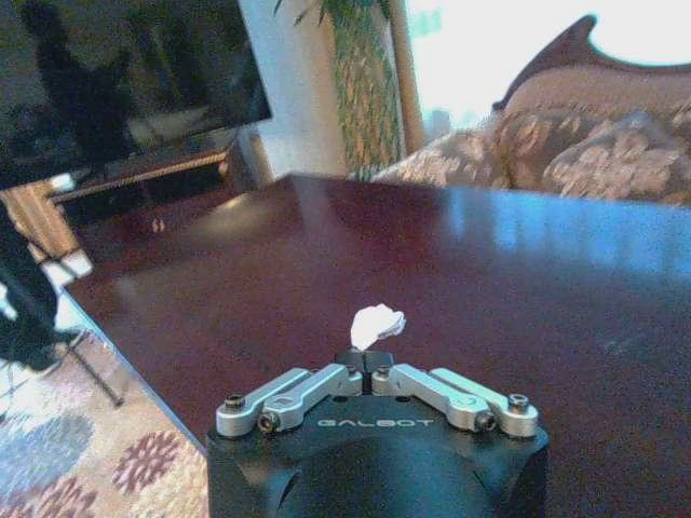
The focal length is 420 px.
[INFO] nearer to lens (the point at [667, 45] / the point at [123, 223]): the point at [667, 45]
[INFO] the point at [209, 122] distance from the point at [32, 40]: 0.9 m
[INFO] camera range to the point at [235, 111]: 2.3 m
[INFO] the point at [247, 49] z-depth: 2.2 m
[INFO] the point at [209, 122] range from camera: 2.3 m
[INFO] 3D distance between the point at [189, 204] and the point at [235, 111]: 0.6 m
